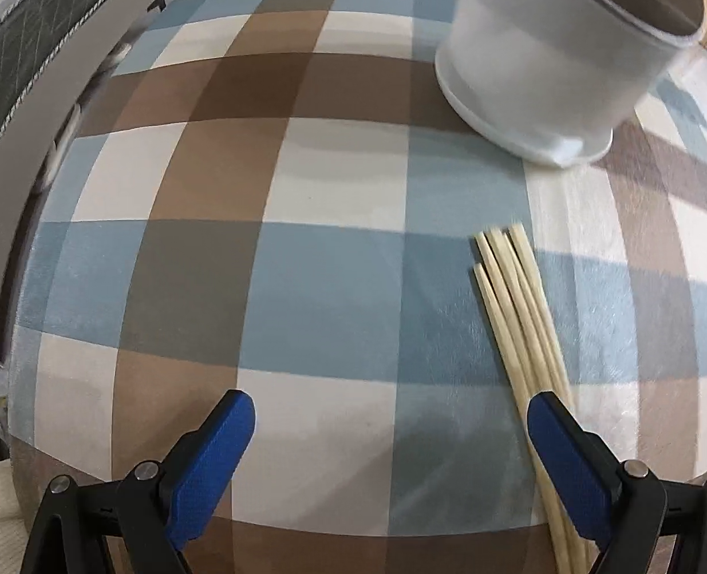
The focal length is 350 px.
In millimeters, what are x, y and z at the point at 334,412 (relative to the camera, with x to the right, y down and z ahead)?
(-8, 48, 130)

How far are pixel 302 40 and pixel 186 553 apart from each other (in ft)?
0.974

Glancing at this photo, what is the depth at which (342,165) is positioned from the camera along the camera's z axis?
16.3 cm

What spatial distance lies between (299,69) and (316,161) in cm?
7.8

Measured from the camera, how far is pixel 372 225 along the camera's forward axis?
15.3 cm

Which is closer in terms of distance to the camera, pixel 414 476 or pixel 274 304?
pixel 414 476

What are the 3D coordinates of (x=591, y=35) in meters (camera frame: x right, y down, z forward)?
(0.082, -0.093, 0.081)

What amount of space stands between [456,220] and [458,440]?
9.6 centimetres

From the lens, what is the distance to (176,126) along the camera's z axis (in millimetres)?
173

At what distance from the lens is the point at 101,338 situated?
0.136 m

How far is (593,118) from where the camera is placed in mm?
122

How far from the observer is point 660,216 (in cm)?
16.3

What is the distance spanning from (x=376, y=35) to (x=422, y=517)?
279 millimetres

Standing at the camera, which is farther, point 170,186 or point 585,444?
point 170,186

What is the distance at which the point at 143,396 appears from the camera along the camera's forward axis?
12.9cm

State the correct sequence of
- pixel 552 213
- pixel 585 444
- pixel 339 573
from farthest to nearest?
pixel 552 213
pixel 339 573
pixel 585 444

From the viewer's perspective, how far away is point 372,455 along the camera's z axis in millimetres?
125

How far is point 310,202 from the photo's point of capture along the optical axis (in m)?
0.157

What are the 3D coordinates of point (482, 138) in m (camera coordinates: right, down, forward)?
(0.068, -0.082, 0.171)

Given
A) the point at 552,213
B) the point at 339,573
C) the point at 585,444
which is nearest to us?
the point at 585,444

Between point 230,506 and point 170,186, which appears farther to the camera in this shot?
point 170,186

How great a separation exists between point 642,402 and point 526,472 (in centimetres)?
7.7

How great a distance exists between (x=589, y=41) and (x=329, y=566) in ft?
0.746
